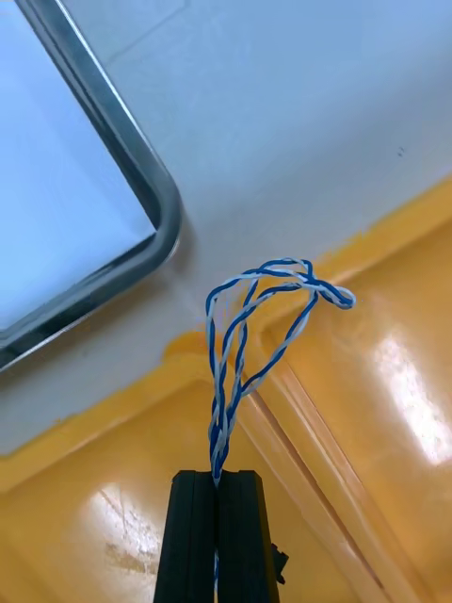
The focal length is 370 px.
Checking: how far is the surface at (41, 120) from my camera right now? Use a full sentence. Looking through the camera, the surface at (41, 120) is about 0.227 m away.
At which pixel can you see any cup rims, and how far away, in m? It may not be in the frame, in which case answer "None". None
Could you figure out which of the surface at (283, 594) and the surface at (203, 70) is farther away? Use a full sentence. Comparing the surface at (203, 70) and the surface at (283, 594), the more distant object is the surface at (283, 594).
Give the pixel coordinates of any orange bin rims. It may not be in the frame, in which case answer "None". (282, 396)
